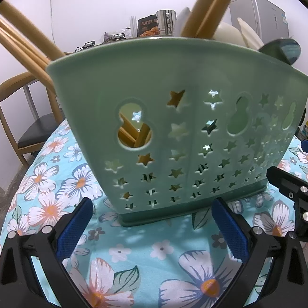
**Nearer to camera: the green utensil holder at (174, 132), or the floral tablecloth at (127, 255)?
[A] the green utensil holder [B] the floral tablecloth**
A

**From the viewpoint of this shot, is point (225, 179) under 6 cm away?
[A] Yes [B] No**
B

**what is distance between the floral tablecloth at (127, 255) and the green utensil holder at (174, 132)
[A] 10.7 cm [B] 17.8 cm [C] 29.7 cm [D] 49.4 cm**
A

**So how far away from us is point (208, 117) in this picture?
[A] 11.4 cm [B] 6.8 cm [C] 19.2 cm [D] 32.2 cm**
B

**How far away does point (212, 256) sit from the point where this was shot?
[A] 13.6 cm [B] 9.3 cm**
B

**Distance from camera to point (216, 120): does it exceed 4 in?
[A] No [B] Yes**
A

